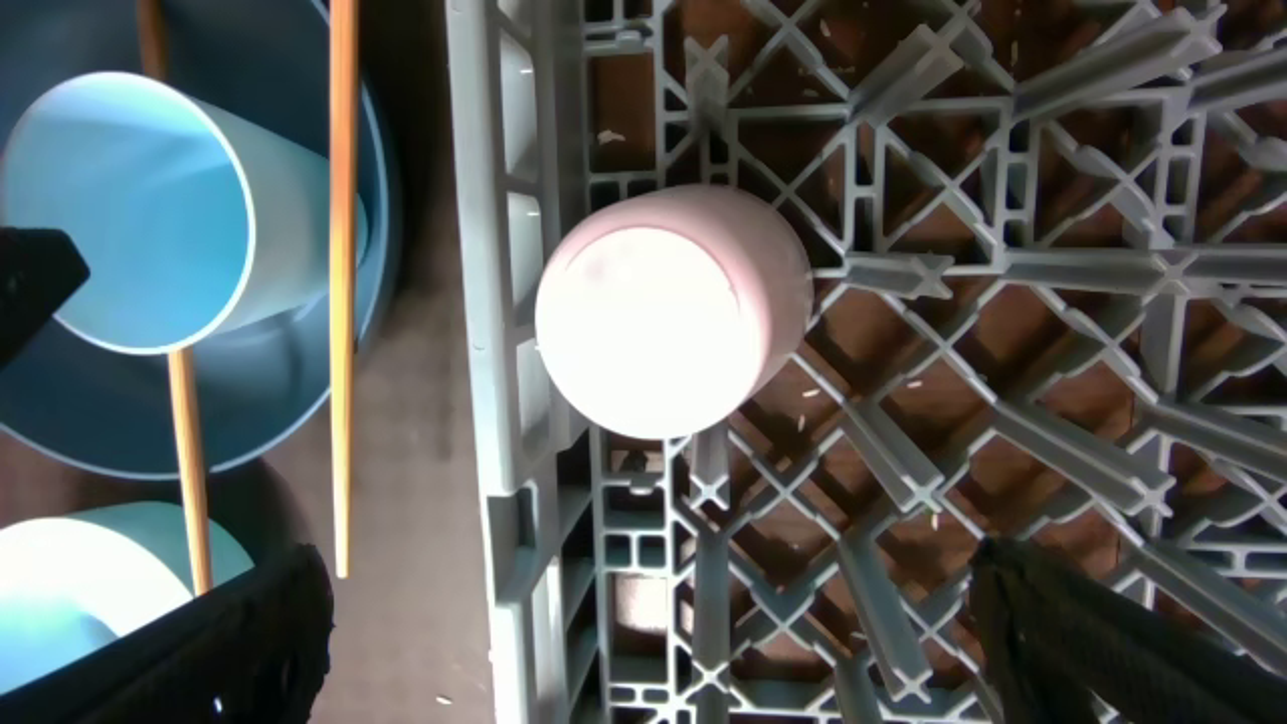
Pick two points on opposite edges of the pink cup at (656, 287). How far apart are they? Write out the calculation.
Real size ~ 5.5 cm
Edges: (594, 213), (748, 397)
Apparent size = sqrt((748 - 594)**2 + (397 - 213)**2) = 240 px
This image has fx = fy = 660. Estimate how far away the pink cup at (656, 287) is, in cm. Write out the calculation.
Depth = focal length * real size / apparent size = 660 * 5.5 / 240 = 15.1 cm
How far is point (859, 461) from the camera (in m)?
0.25
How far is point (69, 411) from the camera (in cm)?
25.4
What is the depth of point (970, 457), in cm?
23.0
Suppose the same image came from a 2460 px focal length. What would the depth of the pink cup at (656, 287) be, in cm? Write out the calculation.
Depth = focal length * real size / apparent size = 2460 * 5.5 / 240 = 56.4 cm
